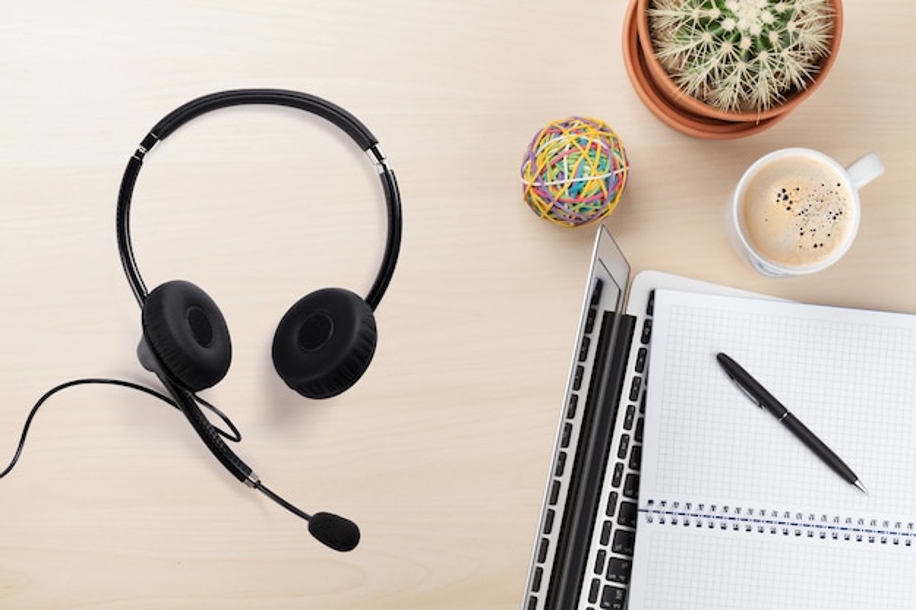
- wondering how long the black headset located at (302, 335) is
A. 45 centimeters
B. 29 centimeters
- B. 29 centimeters
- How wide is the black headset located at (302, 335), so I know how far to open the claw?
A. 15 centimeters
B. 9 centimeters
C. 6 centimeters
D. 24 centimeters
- A. 15 centimeters
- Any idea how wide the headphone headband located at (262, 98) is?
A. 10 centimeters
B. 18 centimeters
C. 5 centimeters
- B. 18 centimeters
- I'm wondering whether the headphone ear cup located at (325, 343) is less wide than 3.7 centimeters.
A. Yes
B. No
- B. No
